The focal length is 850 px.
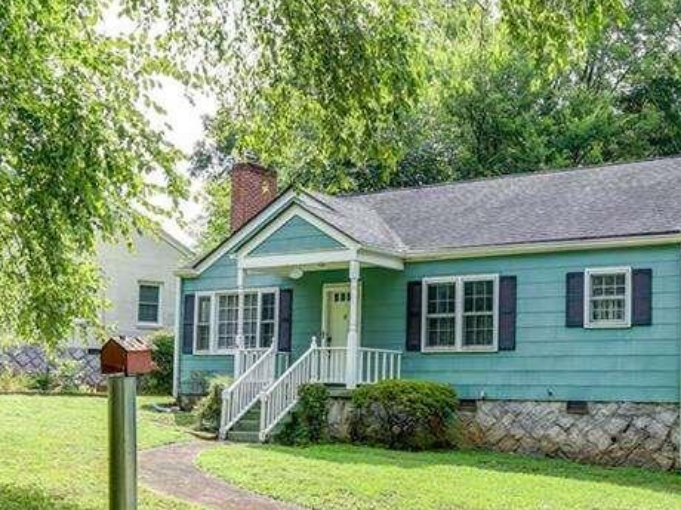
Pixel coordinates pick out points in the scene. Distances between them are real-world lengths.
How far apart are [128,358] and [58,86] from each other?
233cm

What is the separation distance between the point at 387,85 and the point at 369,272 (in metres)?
10.8

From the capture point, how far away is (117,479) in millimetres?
5165

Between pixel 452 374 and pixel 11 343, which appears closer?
pixel 11 343

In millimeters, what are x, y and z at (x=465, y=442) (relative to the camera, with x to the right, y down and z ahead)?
(2365, 3547, 15612)

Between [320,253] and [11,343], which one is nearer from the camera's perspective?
[11,343]

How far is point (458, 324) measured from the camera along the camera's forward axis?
16.4 metres

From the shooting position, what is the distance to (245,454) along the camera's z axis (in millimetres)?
12818

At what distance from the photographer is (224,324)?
66.0ft

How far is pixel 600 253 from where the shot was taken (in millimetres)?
14969

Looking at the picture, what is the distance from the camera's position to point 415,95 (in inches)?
294

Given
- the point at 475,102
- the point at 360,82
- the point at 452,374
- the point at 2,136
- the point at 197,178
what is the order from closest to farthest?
the point at 2,136
the point at 360,82
the point at 452,374
the point at 475,102
the point at 197,178

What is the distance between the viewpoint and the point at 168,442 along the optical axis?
559 inches

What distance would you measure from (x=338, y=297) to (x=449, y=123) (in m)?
13.5

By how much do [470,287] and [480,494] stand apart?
694cm

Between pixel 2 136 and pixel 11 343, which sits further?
pixel 11 343

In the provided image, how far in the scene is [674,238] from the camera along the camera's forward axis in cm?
1400

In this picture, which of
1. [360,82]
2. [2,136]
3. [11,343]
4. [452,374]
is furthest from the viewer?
[452,374]

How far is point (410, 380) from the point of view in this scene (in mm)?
15702

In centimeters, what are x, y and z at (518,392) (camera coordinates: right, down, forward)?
(332, 255, 1539)

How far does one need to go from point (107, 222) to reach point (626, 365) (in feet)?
34.4

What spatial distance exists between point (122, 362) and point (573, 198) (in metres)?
13.4

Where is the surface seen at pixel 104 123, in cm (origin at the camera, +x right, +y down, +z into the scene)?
(-174, -95, 656)
